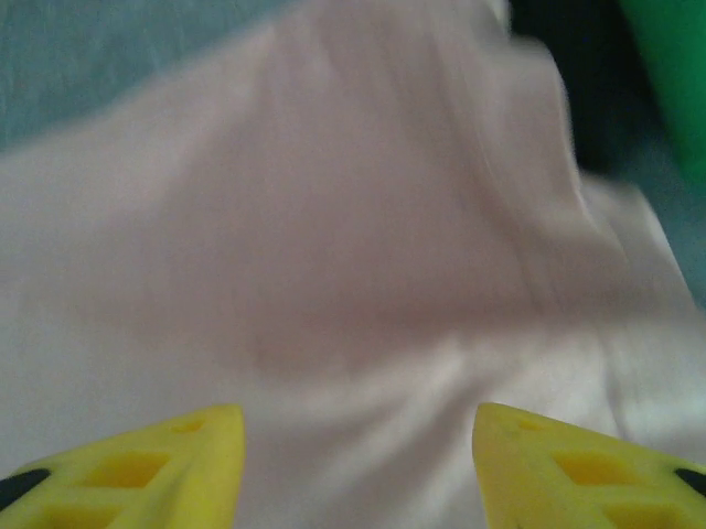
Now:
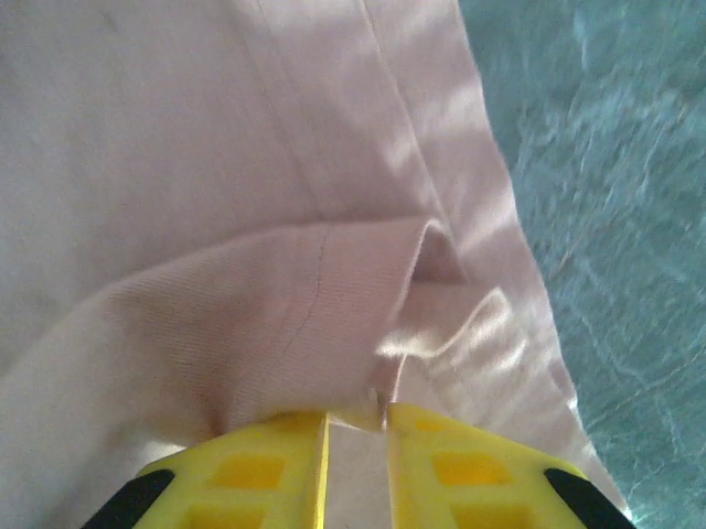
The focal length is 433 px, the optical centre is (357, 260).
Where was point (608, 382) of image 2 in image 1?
out of view
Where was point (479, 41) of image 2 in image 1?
out of view
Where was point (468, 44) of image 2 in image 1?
out of view
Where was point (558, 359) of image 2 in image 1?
out of view
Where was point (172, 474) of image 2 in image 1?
on the gripper
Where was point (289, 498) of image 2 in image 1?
on the gripper
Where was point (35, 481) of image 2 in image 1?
out of view
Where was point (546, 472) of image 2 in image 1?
on the gripper
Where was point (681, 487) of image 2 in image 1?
out of view
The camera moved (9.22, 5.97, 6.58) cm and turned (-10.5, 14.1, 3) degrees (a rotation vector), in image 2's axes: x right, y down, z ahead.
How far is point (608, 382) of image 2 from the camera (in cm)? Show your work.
Same point in image 1: out of view, so can't triangulate
Depth ≈ 12.4 cm
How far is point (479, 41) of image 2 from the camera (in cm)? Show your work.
Same point in image 1: out of view, so can't triangulate
Depth ≈ 9.8 cm
